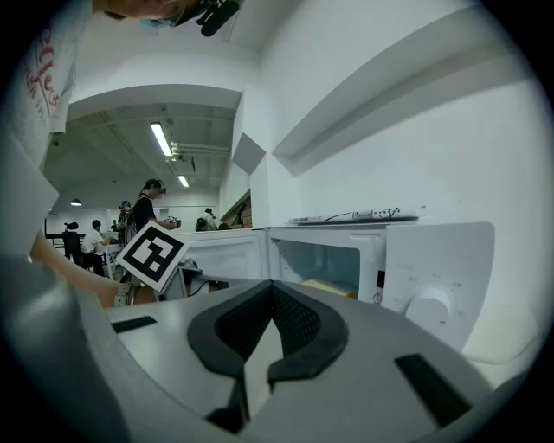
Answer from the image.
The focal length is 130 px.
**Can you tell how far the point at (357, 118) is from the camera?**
Roughly 42.6 centimetres.

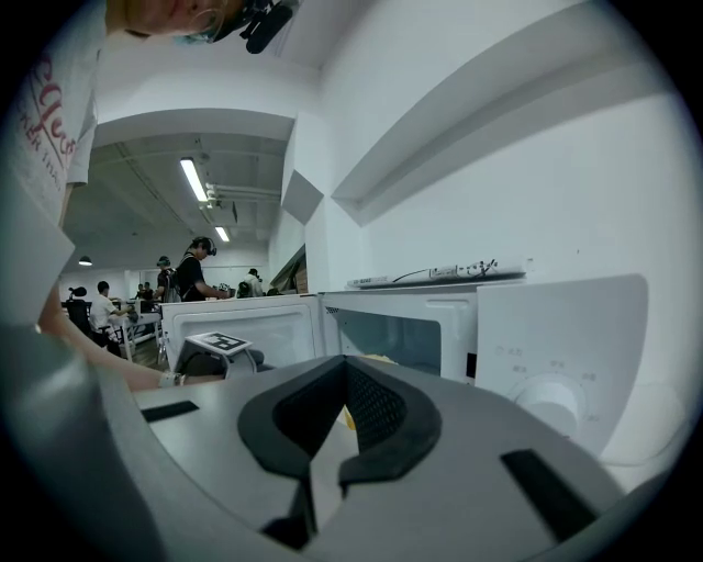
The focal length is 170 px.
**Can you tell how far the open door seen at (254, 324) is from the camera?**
Roughly 31.6 centimetres.

